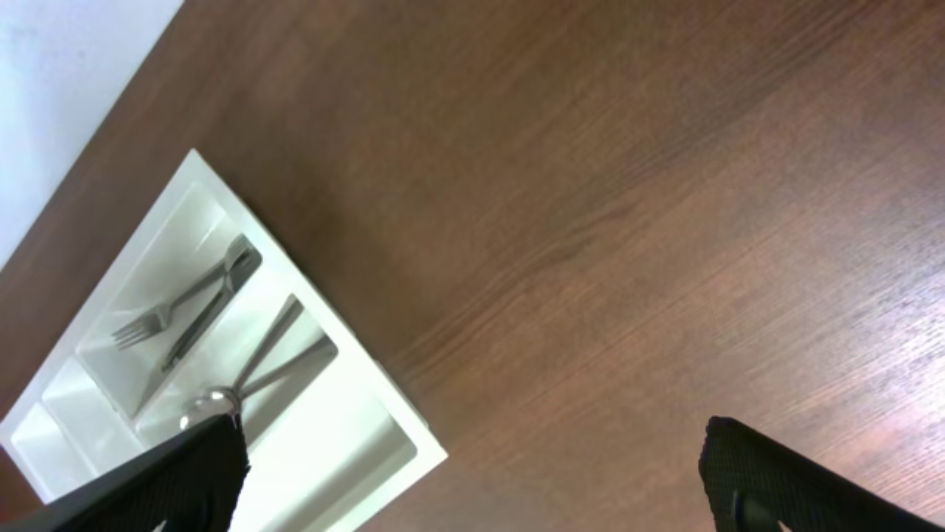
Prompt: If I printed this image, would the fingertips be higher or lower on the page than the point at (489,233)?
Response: lower

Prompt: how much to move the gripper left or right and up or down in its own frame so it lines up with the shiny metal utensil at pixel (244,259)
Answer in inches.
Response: left by 8.4 in, down by 4.3 in

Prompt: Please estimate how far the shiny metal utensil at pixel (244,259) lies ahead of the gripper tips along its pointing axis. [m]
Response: 0.336 m

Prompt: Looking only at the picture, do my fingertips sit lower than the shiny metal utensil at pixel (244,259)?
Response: yes

